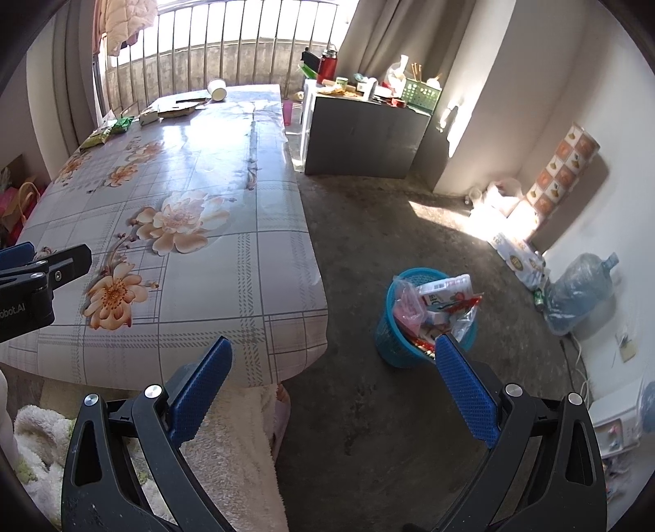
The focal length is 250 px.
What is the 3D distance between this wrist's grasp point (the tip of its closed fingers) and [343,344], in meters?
0.600

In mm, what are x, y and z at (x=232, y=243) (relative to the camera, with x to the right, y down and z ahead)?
(-107, -27, 248)

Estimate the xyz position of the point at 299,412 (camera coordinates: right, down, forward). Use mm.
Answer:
(-91, 368, 567)

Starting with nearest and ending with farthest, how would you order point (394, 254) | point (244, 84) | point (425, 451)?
point (425, 451) → point (394, 254) → point (244, 84)

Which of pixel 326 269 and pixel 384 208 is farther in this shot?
pixel 384 208

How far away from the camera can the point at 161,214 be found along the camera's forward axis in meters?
0.257

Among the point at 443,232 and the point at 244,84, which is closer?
the point at 443,232

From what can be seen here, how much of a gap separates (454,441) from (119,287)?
2.792 feet

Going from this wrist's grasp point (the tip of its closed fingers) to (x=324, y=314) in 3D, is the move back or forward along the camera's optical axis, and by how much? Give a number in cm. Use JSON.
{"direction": "forward", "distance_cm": 9.8}

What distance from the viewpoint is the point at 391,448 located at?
0.537m

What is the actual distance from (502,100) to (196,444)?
4.829 ft

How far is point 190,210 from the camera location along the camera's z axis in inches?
10.54

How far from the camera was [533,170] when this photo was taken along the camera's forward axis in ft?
3.553

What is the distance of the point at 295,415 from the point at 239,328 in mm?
483

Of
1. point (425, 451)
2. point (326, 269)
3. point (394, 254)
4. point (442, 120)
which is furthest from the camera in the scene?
point (442, 120)

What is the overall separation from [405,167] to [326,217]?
0.566 meters

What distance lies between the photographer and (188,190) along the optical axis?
11.40 inches

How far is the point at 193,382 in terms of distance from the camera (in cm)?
7.3

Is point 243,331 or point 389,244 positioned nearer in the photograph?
point 243,331

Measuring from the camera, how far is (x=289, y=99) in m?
1.862

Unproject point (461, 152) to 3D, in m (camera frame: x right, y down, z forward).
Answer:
(0.643, -0.592, 1.056)

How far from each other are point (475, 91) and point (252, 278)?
1.235 metres

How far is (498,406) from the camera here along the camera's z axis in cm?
6.1

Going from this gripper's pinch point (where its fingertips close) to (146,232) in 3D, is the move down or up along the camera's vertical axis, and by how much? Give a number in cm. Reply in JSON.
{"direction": "up", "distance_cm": 8.0}

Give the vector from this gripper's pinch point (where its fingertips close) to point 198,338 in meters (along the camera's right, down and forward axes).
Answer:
(-0.119, 0.023, 0.059)

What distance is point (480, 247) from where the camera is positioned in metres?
1.086

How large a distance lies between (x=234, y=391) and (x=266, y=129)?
17.54 inches
